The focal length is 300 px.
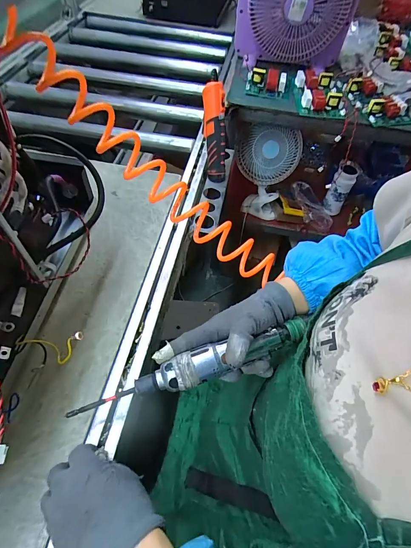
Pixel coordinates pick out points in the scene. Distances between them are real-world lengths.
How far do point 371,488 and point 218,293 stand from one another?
1.171 meters

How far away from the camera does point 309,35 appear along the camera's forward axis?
32.46 inches

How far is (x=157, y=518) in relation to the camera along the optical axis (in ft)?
0.870

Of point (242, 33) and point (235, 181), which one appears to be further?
point (235, 181)

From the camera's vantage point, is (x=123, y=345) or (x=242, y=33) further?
(x=242, y=33)

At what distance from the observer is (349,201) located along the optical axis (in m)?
1.188

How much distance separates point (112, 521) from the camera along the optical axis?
255 millimetres

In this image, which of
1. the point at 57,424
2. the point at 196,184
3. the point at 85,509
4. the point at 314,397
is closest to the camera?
the point at 314,397

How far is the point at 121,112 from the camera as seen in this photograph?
0.854m

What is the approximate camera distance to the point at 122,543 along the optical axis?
246 millimetres

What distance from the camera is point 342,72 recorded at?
2.830ft

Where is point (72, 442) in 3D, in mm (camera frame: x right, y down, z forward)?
(-164, 208, 364)

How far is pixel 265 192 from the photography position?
1.098 m

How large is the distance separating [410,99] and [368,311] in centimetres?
84.2

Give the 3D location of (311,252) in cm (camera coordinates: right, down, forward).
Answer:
(13.6, -2.7, 38.6)

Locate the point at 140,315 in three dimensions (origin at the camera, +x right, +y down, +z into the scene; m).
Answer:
(-0.105, 0.067, 0.477)

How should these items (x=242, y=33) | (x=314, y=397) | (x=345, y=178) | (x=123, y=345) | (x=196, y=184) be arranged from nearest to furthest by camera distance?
(x=314, y=397)
(x=123, y=345)
(x=196, y=184)
(x=242, y=33)
(x=345, y=178)

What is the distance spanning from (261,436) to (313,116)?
2.523ft

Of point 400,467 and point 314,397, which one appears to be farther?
point 314,397

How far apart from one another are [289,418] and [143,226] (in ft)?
1.426

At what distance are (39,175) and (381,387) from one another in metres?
0.568

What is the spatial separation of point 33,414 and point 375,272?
425 millimetres

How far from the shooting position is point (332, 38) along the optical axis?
0.811 metres
